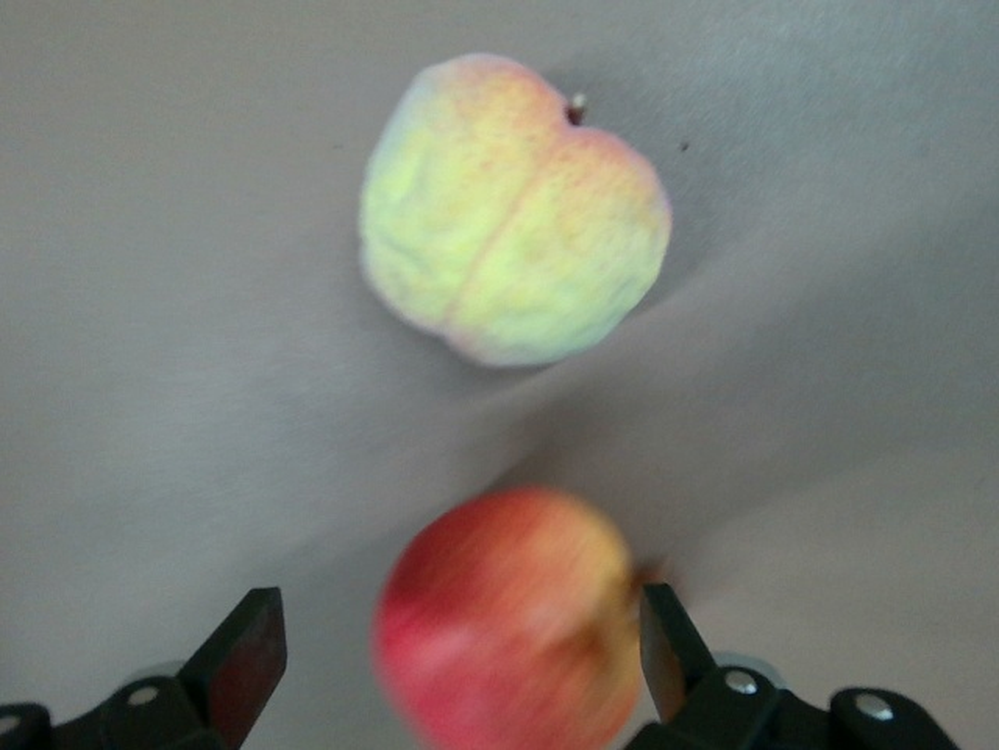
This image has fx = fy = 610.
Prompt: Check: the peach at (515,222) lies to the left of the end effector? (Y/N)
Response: N.

